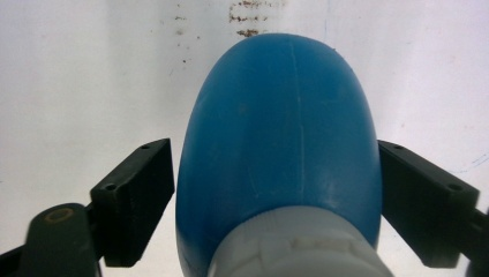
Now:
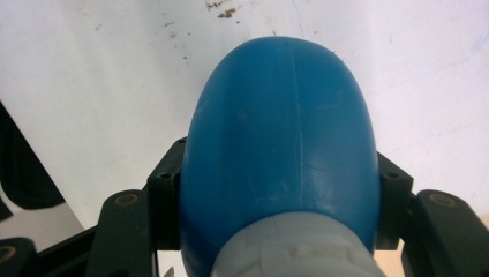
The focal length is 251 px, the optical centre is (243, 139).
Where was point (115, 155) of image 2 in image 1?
[60, 138]
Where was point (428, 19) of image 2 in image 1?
[443, 119]
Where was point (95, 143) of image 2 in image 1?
[40, 116]
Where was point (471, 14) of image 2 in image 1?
[482, 130]
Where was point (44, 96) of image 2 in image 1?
out of view
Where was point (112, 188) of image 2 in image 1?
[41, 174]
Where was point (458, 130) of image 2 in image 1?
hidden
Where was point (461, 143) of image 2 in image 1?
hidden
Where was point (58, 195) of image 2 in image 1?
out of view
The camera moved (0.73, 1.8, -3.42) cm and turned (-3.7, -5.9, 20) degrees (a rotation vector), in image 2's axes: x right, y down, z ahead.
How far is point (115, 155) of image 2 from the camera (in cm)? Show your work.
Same point in image 1: (60, 138)
Lens distortion: small
With the camera's turn undone = (60, 138) rotated by (3.7, 5.9, -20) degrees = (104, 177)
Disparity in y = 177 - 155 = 22 px
Pixels from centre = 177 - 139 = 38 px
Depth = (focal length * move down - pixels from centre * move ahead) / disparity = (251 * 1.8 - 38 * (-3.42)) / 22 = (451.8 - (-129.96)) / 22 = 581.76 / 22 = 26.4 cm
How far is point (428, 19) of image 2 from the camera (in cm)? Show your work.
Same point in image 1: (443, 119)
Lens distortion: small
With the camera's turn undone = (443, 119) rotated by (3.7, 5.9, -20) degrees = (468, 21)
Disparity in x = 468 - 428 = 40 px
Pixels from centre = 468 - 243 = 225 px
Depth = (focal length * move right - pixels from centre * move ahead) / disparity = (251 * 0.73 - 225 * (-3.42)) / 40 = (183.23 - (-769.5)) / 40 = 952.73 / 40 = 23.8 cm
